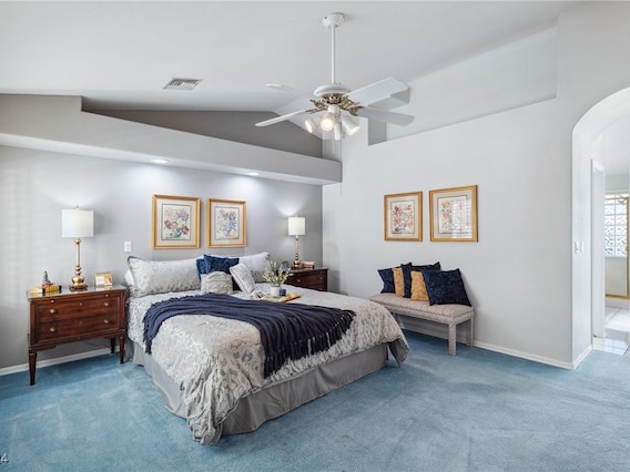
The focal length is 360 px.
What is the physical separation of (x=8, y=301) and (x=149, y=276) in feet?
4.30

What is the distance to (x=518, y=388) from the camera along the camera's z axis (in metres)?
3.22

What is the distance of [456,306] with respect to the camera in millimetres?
4258

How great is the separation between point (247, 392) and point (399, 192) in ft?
11.9

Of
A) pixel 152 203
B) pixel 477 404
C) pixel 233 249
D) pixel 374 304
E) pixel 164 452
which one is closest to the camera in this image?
pixel 164 452

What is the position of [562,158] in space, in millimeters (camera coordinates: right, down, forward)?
(2470, -770, 3712)

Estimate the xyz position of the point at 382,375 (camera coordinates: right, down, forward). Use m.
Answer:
(0.64, 1.33, 3.48)

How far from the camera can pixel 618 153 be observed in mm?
6240

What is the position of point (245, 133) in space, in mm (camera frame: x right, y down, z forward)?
(-1012, -1491, 5209)

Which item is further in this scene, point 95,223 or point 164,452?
point 95,223

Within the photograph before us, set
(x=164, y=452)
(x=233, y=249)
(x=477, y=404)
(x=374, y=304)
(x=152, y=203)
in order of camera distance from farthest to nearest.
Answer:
(x=233, y=249) > (x=152, y=203) > (x=374, y=304) > (x=477, y=404) > (x=164, y=452)

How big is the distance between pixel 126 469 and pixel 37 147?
10.5 feet

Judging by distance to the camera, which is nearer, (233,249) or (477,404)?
(477,404)

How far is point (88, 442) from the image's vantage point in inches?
91.1

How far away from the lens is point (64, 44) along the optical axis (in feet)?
7.94

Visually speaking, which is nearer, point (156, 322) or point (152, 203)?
point (156, 322)

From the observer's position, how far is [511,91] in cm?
428

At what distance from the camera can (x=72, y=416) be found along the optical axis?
2.64 meters

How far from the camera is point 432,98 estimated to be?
497 cm

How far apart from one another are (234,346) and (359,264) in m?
3.54

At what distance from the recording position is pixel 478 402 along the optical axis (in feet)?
9.64

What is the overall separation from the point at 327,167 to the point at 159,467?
4.62 metres

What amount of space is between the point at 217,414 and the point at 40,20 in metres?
2.64
